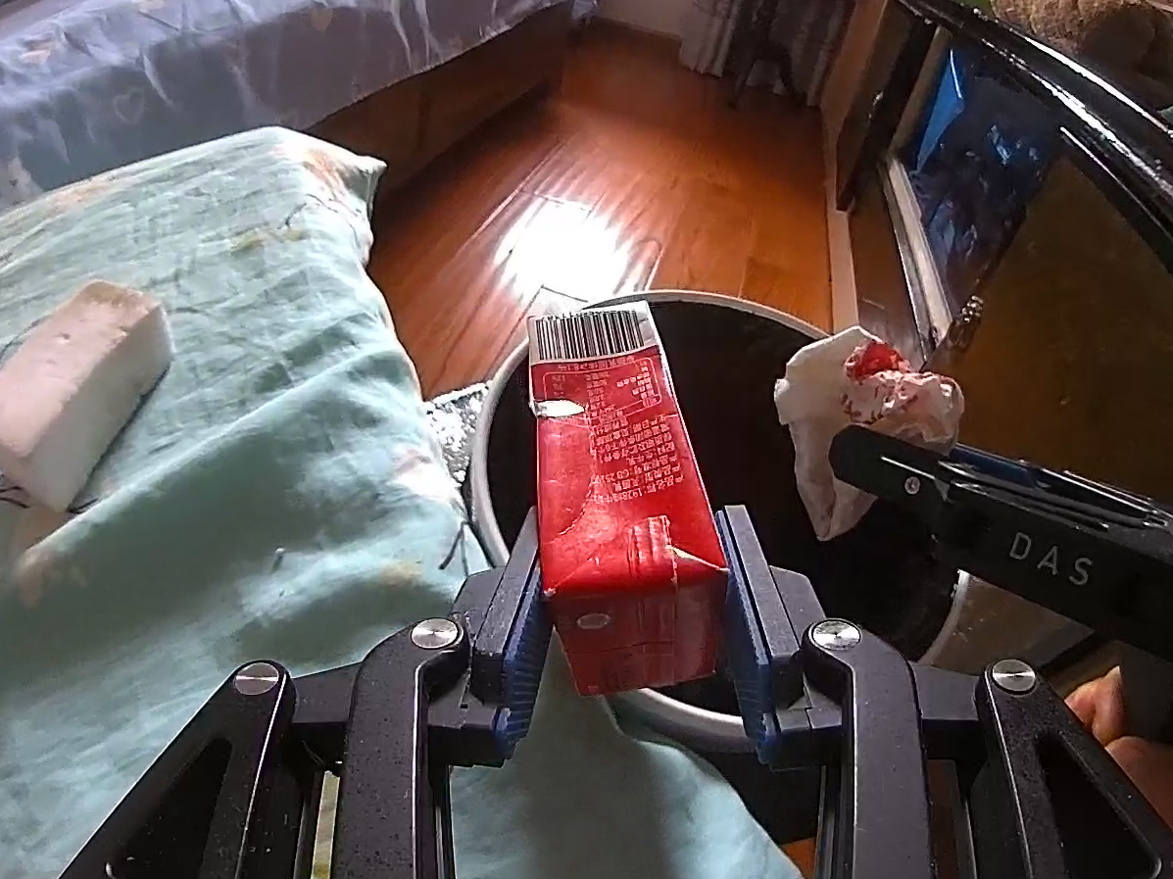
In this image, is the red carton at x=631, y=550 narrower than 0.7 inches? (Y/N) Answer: N
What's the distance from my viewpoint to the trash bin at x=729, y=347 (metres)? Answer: 0.300 metres
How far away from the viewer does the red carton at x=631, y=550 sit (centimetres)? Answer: 9.7 centimetres
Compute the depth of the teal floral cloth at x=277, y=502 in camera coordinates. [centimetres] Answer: 14.7 centimetres
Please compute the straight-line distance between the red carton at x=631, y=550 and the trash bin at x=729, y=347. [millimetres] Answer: 214 millimetres
